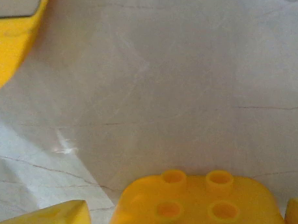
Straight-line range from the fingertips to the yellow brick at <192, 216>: 19 mm.
